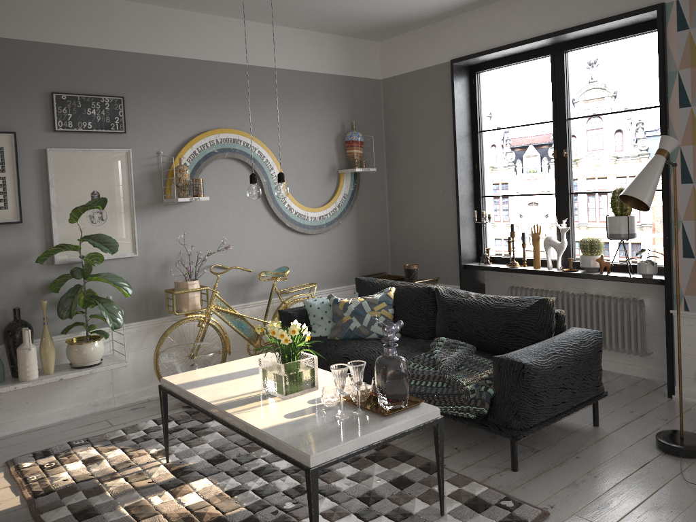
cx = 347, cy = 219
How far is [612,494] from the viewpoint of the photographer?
2.84 meters

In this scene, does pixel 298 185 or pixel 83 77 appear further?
pixel 298 185

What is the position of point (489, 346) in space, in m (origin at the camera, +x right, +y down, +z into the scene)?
(0.90, 0.81, 3.81)

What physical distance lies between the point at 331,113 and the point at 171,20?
1669 millimetres

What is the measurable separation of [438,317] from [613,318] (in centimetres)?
143

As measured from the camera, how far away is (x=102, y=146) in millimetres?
4380

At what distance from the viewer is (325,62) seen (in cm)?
565

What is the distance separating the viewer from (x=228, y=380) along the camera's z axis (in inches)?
127

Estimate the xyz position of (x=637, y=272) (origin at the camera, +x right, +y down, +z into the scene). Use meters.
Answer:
(2.12, 0.38, 4.40)

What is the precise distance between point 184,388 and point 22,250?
1.76 meters

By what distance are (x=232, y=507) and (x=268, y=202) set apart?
2.82 m

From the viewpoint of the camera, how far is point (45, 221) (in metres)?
4.14

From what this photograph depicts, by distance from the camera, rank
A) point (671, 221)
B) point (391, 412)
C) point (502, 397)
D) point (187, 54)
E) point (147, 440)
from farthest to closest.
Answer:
point (187, 54)
point (671, 221)
point (147, 440)
point (502, 397)
point (391, 412)

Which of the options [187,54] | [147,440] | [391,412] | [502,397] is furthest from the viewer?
[187,54]

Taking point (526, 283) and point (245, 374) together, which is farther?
point (526, 283)

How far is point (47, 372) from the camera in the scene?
3.93 metres

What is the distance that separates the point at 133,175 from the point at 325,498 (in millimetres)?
2778

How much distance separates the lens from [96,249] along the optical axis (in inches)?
170

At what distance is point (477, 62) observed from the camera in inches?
210

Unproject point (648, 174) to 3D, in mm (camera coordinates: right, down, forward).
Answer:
(1563, -237, 3132)

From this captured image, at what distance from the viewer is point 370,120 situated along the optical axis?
6009 mm

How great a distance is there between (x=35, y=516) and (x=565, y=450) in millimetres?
2738

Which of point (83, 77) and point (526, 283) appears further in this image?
point (526, 283)
